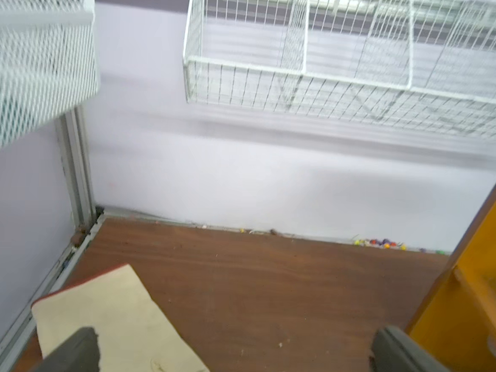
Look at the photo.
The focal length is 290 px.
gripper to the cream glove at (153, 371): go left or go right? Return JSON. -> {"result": "left"}
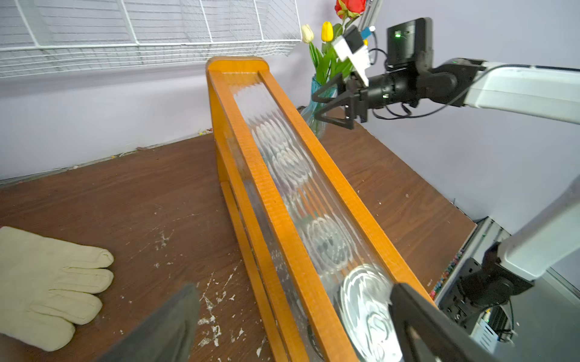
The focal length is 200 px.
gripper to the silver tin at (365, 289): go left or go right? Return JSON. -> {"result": "right"}
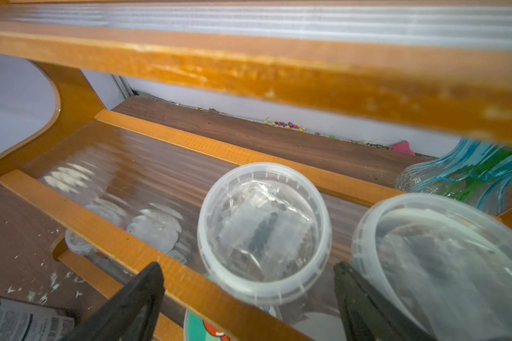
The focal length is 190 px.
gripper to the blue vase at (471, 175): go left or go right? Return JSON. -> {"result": "right"}
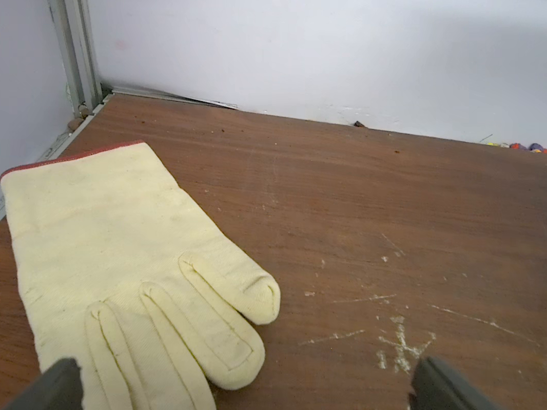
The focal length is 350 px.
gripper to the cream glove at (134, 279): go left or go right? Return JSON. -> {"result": "left"}
